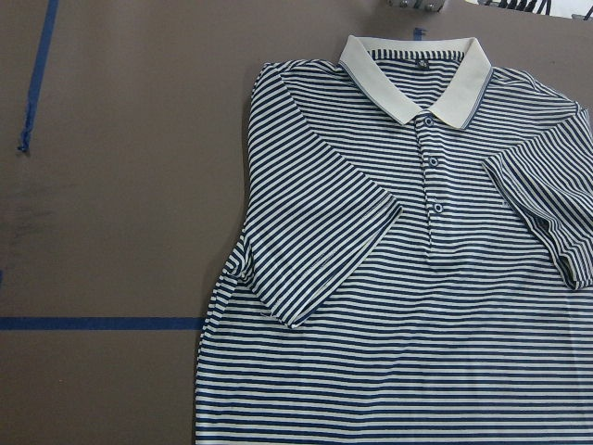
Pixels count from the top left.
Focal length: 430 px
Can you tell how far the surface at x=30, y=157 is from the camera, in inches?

Depth: 15.1 inches.

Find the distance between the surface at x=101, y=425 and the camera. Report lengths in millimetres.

Approximately 326 millimetres.

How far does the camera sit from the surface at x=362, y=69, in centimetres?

Its depth is about 47.1 centimetres.

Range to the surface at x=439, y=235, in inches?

The camera is 16.7 inches from the surface at x=439, y=235.

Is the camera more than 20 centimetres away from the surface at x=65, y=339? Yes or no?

Yes.

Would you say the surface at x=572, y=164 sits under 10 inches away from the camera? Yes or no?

No.

